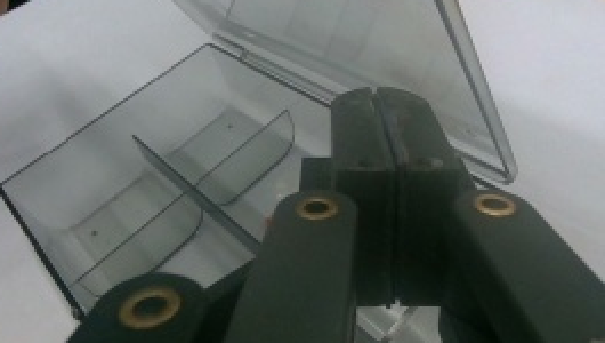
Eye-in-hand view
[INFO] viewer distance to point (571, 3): 28.2 centimetres
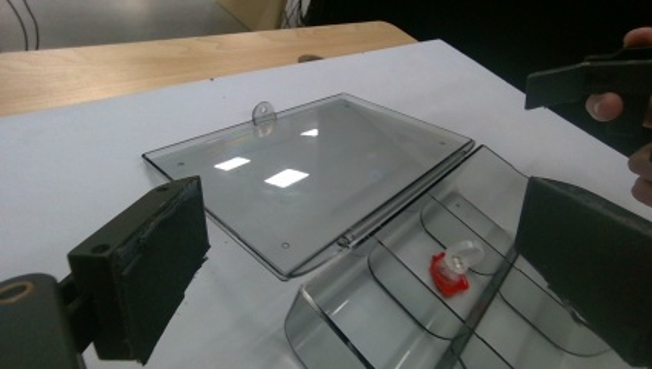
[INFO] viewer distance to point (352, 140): 26.6 centimetres
